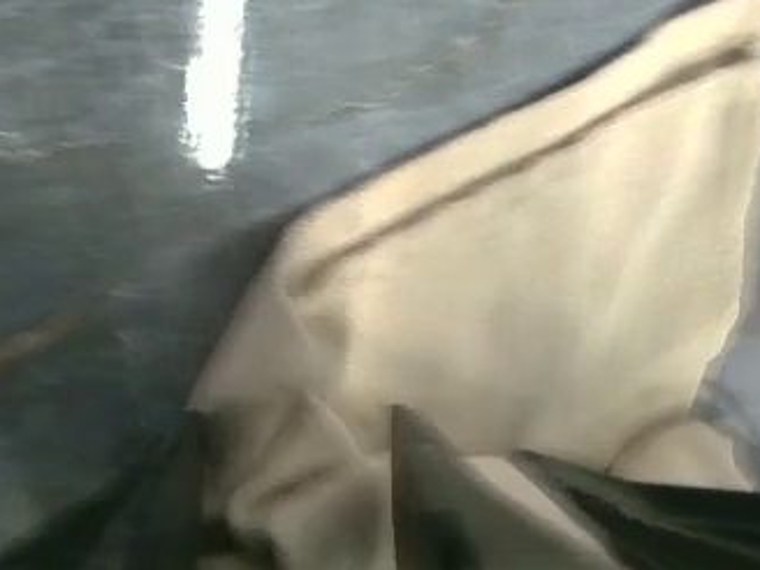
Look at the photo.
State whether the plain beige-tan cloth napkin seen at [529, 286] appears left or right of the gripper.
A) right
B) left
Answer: A
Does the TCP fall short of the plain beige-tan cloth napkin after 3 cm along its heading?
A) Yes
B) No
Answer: A
